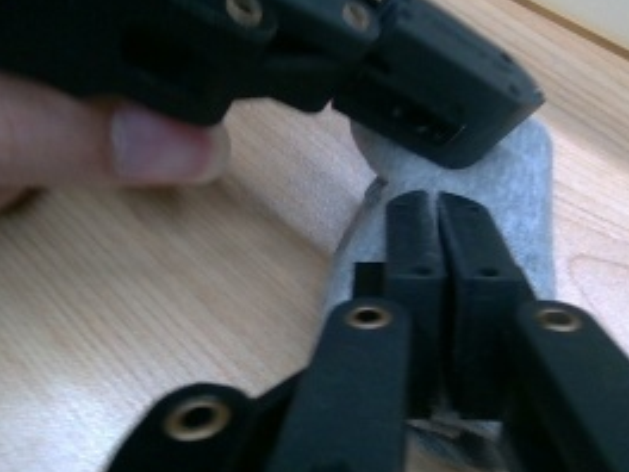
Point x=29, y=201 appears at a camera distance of 151 mm.
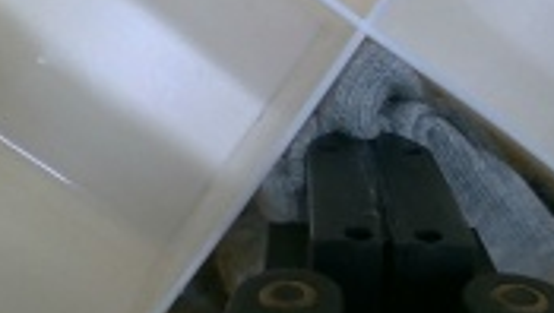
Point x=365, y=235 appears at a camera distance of 79 mm.
